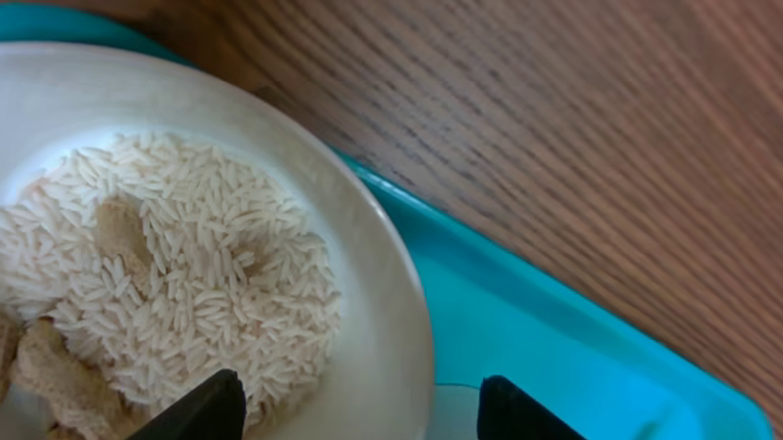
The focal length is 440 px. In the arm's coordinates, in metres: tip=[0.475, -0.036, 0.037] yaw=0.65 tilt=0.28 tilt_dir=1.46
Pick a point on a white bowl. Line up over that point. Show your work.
White bowl: at (30, 100)
Going straight down, the gripper lands at: (338, 330)
Error right in the image ≈ -0.068 m
Error up in the image ≈ 0.061 m
Image right, in the arm's axes = (cos(yaw), sin(yaw)) = (cos(0.65), sin(0.65)) = (0.796, 0.605)
Image up, in the arm's axes = (-sin(yaw), cos(yaw)) = (-0.605, 0.796)
Move = error right · image right + error up · image up = -0.068 · (0.796, 0.605) + 0.061 · (-0.605, 0.796) = (-0.091, 0.007) m
New position = tip + move = (0.475, -0.036) + (-0.091, 0.007) = (0.384, -0.029) m
Length of the move = √((-0.091)² + 0.007²) = 0.091 m
Already lined up (within 0.02 m)? 0.091 ≥ 0.02, so no
